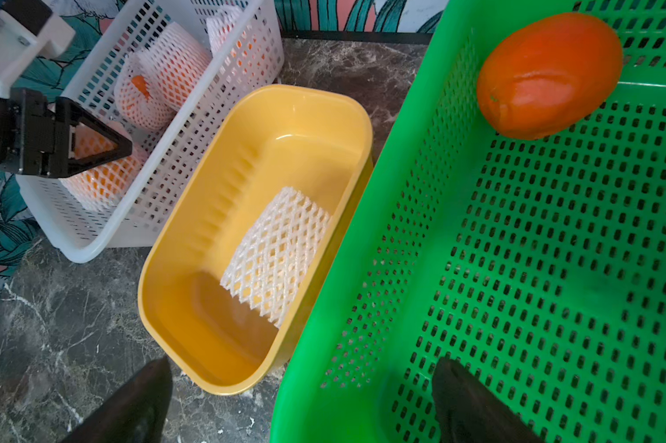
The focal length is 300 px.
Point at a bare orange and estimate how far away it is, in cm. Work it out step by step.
Location: (549, 73)
Opposite edges: (523, 28), (576, 121)
Apparent span = √((576 − 523)² + (121 − 28)²) = 107 px
Physical span ≈ 6.9 cm
Distance = focal length × physical span / apparent span = 300 × 6.9 / 107 = 19.3 cm
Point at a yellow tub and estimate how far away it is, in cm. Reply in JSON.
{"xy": [292, 117], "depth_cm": 31.7}
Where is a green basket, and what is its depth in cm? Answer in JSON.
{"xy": [565, 298], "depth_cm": 19.5}
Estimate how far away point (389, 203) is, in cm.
17.5
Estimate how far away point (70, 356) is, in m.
0.38
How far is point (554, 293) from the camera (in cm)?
19.8
